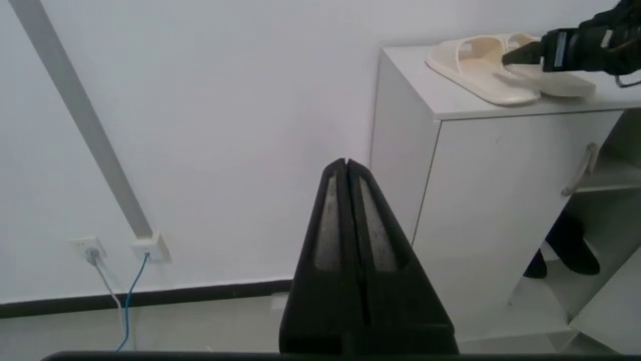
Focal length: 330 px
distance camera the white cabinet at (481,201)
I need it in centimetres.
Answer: 55.2
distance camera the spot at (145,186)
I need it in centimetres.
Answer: 82.4
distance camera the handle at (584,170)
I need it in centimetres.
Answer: 52.2
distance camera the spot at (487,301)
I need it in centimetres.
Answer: 79.1
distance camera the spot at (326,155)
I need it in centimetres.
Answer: 82.6
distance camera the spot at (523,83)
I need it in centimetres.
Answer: 47.2
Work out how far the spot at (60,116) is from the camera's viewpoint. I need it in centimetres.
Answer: 69.3
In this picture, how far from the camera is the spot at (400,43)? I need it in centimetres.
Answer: 68.7
